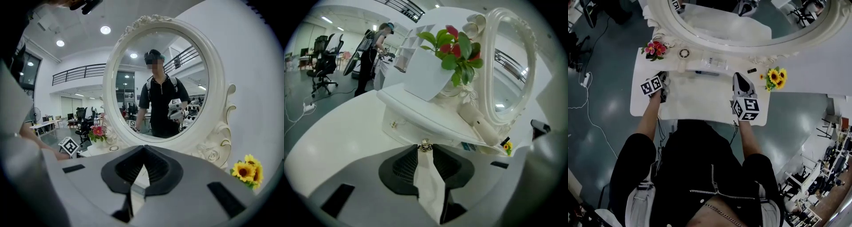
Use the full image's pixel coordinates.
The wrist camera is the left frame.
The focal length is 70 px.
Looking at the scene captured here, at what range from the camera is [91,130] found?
32.4 cm

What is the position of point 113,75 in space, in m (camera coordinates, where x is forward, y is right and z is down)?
(0.356, -0.182, -0.224)

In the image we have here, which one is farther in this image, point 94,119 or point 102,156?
point 94,119

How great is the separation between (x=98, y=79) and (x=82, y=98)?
99.15 inches

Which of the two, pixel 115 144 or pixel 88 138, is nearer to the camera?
pixel 115 144

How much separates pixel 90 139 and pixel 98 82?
3.906m

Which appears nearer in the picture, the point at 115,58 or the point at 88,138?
the point at 115,58

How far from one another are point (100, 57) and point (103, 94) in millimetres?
4723

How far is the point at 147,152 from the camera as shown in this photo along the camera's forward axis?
9.3 centimetres

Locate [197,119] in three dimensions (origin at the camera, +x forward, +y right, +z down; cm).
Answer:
(17.8, 17.1, 2.3)

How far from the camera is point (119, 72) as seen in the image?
365.2 cm

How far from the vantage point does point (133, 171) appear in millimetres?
74

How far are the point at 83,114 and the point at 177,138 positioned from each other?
272.7 cm

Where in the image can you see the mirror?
[155,75]

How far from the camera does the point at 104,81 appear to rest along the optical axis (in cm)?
34.5

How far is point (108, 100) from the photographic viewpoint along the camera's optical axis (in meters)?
0.345

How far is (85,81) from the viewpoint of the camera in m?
2.887

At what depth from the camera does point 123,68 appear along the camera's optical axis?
11.889ft
